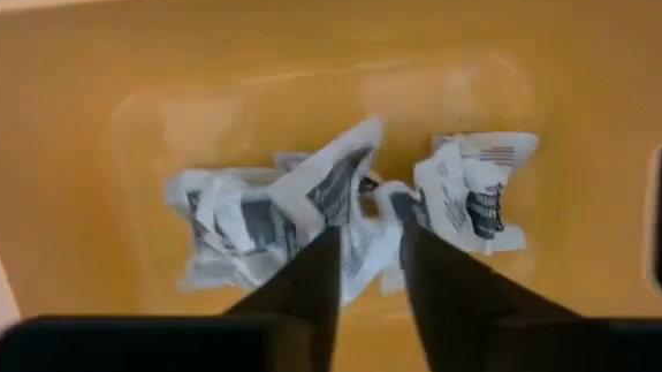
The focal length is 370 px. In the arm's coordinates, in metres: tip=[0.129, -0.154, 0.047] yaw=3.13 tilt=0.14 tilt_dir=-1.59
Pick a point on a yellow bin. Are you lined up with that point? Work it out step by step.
Yellow bin: pixel (142, 78)
Spot straight below the gripper: (359, 190)
Error right in the image ≈ -0.088 m
Error up in the image ≈ 0.047 m
Image right, in the arm's axes = (cos(yaw), sin(yaw)) = (cos(3.13), sin(3.13)) = (-1.000, 0.012)
Image up, in the arm's axes = (-sin(yaw), cos(yaw)) = (-0.012, -1.000)
Move = error right * image right + error up * image up = -0.088 * (-1.000, 0.012) + 0.047 * (-0.012, -1.000) = (0.087, -0.048) m
New position = tip + move = (0.129, -0.154) + (0.087, -0.048) = (0.216, -0.202) m
Distance to move = sqrt(0.087^2 + (-0.048)^2) = 0.099 m
Lined up (within 0.02 m)? 0.099 >= 0.02, so no
